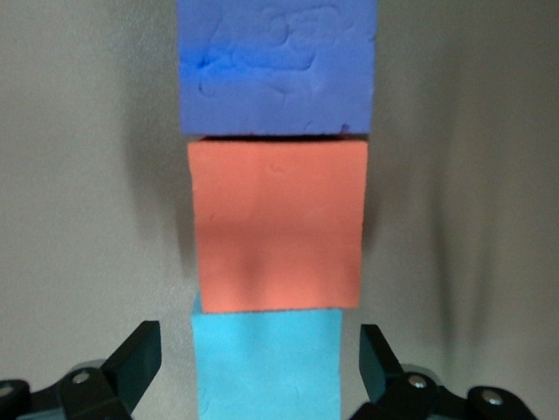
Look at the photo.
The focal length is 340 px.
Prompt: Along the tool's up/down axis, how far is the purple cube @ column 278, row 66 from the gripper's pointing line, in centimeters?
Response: 11.3 up

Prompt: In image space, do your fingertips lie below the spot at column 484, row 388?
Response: no

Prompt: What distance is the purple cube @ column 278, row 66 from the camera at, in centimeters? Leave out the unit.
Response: 10.5

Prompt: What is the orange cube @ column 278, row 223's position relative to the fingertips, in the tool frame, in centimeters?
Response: 0.9 right; 6.2 up; 3.9 back

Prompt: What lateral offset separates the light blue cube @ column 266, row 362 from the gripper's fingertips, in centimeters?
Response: 0.4 right

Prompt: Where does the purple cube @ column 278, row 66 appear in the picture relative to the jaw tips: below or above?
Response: above

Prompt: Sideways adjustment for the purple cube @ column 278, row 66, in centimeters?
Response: 0.9 right

